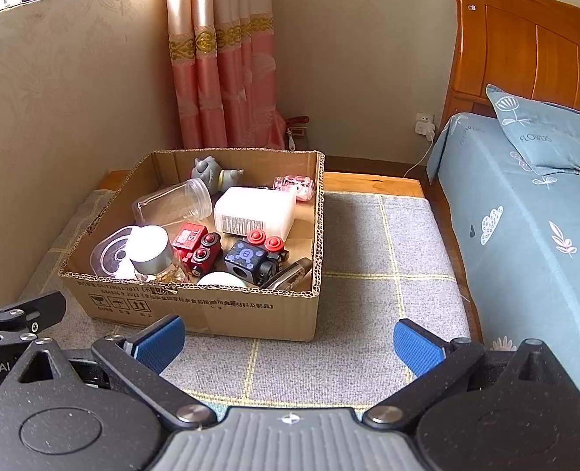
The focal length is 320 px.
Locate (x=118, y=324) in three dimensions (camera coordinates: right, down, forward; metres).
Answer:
(-0.184, 0.094, 0.305)

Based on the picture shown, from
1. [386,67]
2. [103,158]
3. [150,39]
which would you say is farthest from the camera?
[386,67]

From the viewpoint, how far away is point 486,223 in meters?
0.804

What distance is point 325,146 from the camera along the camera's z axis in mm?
1482

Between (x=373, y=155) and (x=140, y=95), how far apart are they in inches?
44.91

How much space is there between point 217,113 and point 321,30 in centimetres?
71.3

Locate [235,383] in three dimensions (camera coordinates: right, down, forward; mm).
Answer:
(-50, 132, 267)

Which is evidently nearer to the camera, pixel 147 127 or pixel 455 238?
pixel 147 127

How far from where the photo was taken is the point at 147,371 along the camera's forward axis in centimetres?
7.0

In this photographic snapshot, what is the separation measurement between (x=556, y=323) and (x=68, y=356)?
2.311 feet

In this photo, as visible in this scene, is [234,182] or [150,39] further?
[150,39]

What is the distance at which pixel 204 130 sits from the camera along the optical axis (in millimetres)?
763

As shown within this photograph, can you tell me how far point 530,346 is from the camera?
0.239ft

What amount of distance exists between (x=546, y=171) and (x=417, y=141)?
2.310 ft

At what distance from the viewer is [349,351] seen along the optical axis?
29.0 cm

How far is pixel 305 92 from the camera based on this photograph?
1.310 metres

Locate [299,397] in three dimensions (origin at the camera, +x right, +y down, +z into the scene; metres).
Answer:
(0.008, 0.140, 0.256)

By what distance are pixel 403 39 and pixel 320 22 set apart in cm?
34.1

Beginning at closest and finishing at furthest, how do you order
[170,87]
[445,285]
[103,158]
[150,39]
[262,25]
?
[445,285] → [103,158] → [150,39] → [170,87] → [262,25]

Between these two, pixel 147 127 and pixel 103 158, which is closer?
pixel 103 158

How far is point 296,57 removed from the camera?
3.957 feet

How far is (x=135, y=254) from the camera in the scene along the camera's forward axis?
0.243 m

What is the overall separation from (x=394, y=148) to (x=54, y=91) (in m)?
1.392
